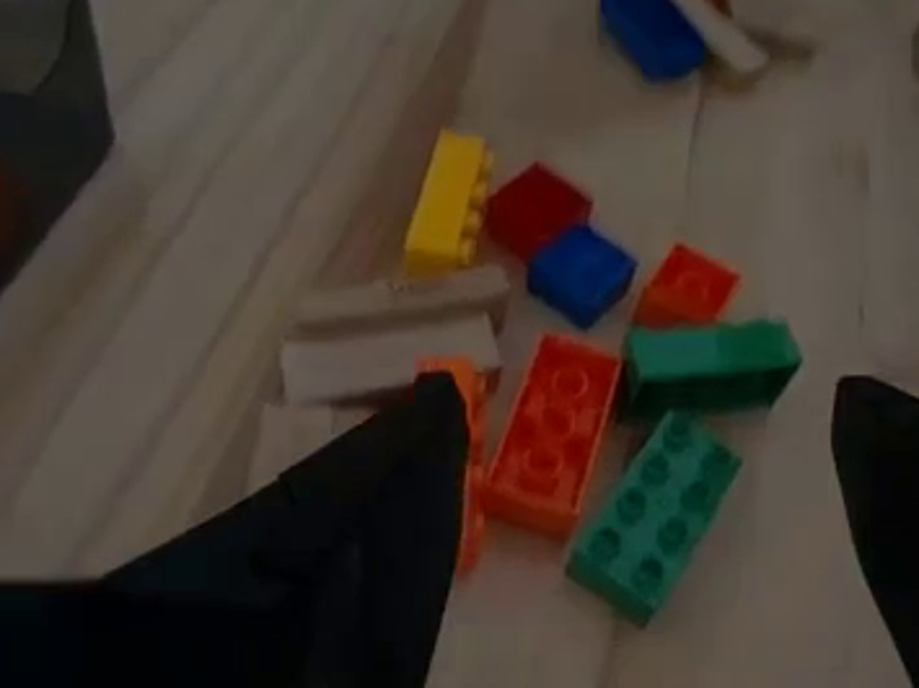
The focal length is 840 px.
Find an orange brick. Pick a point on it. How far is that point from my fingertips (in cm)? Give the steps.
Where the fingertips would meet: pixel (663, 424), depth ≈ 11.0 cm
Orange brick: pixel (692, 285), depth ≈ 33.7 cm
Forward = object depth - fingertip depth = 33.7 - 11.0 = 22.7 cm
Right of the fingertips ≈ 3.3 cm
Down from the fingertips ≈ -1.6 cm
Total distance = √(forward² + right² + down²) = √(22.7² + 3.3² + (-1.6)²) = 23.0 cm
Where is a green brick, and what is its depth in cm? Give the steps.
Position in the image: (640, 536)
Edges: (601, 596), (714, 439)
Apparent span = √((714 - 601)² + (596 - 439)²) = 193 px
True span ≈ 6.6 cm
Depth = focal length · true span / apparent span = 840 · 6.6 / 193 = 28.7 cm
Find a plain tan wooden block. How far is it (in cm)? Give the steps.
Position in the image: (348, 368)
Edges: (284, 377), (496, 344)
Apparent span = √((496 - 284)² + (377 - 344)²) = 215 px
True span ≈ 7.5 cm
Depth = focal length · true span / apparent span = 840 · 7.5 / 215 = 29.3 cm
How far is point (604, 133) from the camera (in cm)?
42.0
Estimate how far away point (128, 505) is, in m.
0.27
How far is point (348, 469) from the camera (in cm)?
7.7
